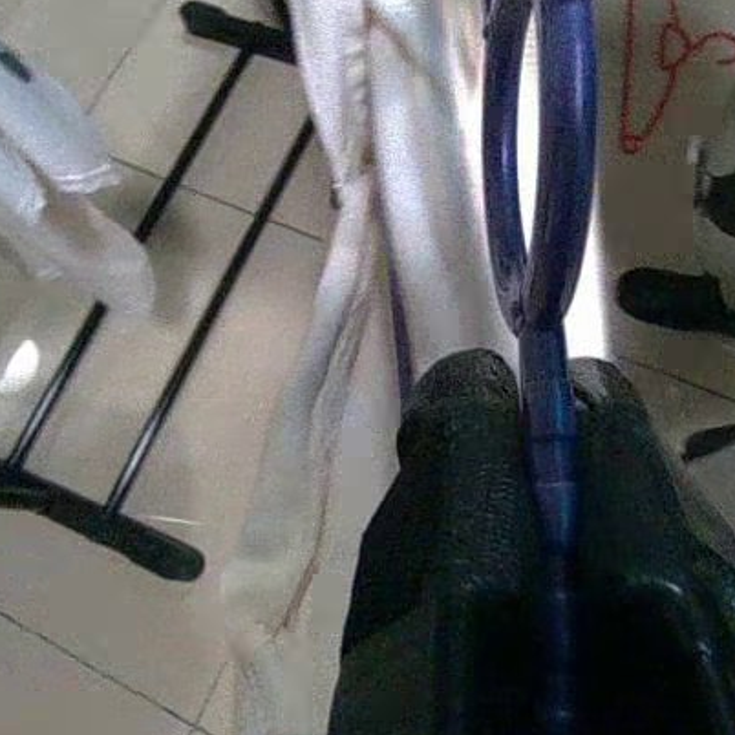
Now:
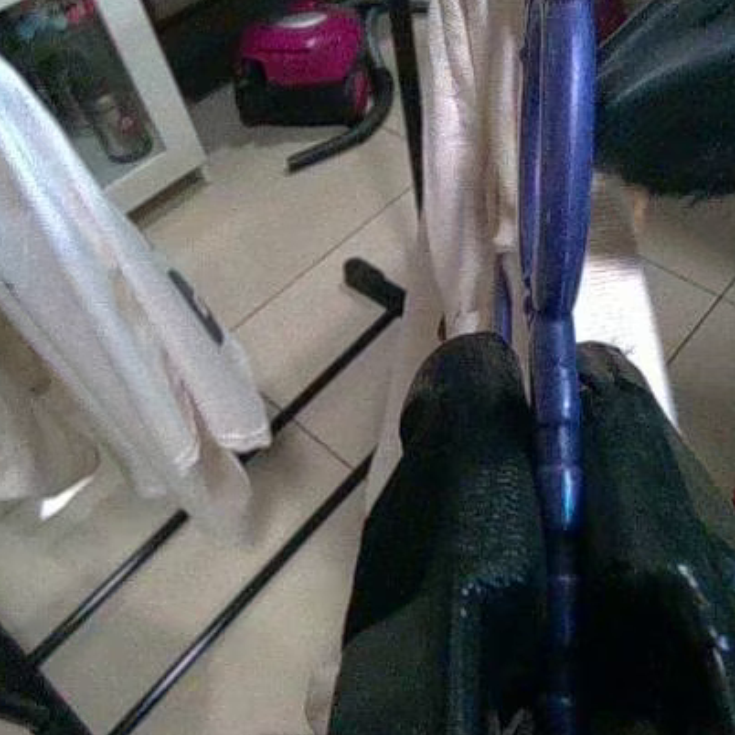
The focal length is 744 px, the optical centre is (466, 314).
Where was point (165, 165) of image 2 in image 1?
out of view
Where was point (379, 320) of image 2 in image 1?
[236, 62]
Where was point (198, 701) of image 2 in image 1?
[178, 449]
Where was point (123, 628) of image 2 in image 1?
[85, 412]
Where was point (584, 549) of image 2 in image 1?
on the gripper
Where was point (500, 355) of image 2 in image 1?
on the gripper
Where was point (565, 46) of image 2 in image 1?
moved
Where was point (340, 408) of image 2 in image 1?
[224, 160]
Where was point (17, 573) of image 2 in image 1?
out of view
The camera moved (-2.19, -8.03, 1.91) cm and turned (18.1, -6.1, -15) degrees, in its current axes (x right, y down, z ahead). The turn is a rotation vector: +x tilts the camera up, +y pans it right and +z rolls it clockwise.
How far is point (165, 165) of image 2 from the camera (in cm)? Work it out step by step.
In image 1: out of view, so can't triangulate
Depth by eye ≈ 121.2 cm
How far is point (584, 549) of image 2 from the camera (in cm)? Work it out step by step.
In image 1: it moves with the camera, so can't triangulate
Depth by eye ≈ 6.5 cm
